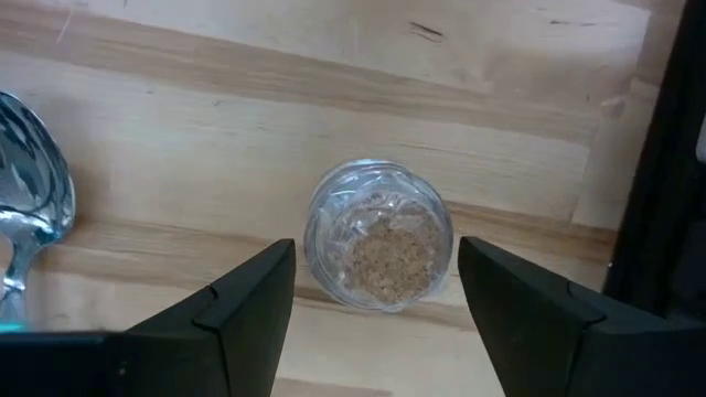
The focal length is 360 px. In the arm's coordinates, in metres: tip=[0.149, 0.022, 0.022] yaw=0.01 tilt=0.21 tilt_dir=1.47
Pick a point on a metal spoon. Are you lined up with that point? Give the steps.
Metal spoon: pixel (38, 204)
Going straight down, the gripper lands at: (386, 256)
Error right in the picture ~ -0.121 m
Error up in the picture ~ 0.012 m
Picture right, in the arm's axes = (cos(yaw), sin(yaw)) = (cos(0.01), sin(0.01)) = (1.000, 0.010)
Picture up, in the arm's axes = (-sin(yaw), cos(yaw)) = (-0.010, 1.000)
Move = error right * picture right + error up * picture up = -0.121 * (1.000, 0.010) + 0.012 * (-0.010, 1.000) = (-0.121, 0.011) m
Target = tip + move = (0.149, 0.022) + (-0.121, 0.011) = (0.028, 0.033) m
Length of the move = sqrt((-0.121)**2 + 0.011**2) = 0.121 m
Lined up (within 0.02 m)? 0.121 >= 0.02, so no
